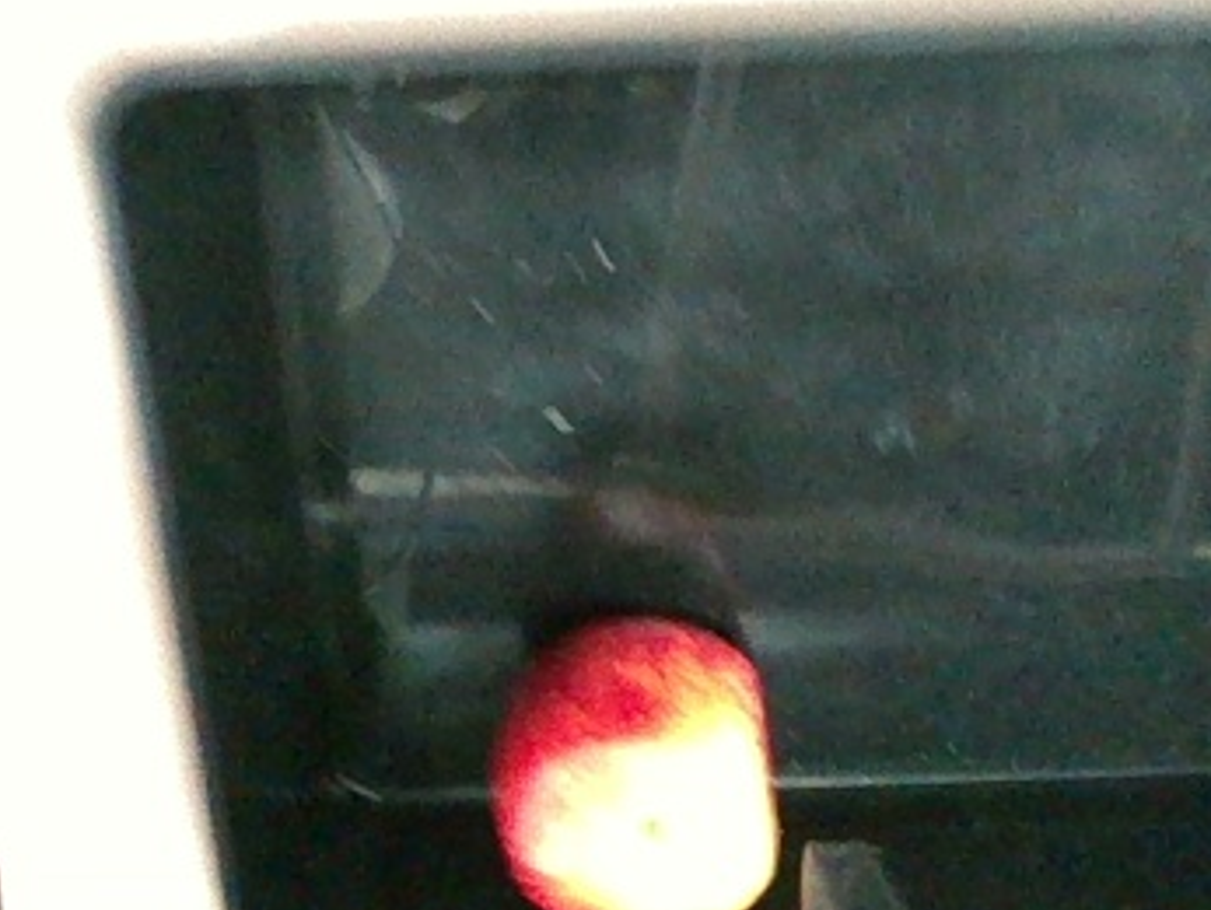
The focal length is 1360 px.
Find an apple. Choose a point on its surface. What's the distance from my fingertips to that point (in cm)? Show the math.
Where the fingertips would meet: pixel (412, 878), depth ≈ 16.4 cm
Apple: pixel (638, 831), depth ≈ 32.0 cm
Ahead = object depth - fingertip depth = 32.0 - 16.4 = 15.6 cm
Right of the fingertips ≈ 4.4 cm
Down from the fingertips ≈ 4.8 cm
Distance = √(ahead² + right² + down²) = √(15.6² + 4.4² + 4.8²) = 16.9 cm
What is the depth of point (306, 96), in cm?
31.0
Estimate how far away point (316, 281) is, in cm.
32.7
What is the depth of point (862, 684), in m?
0.369
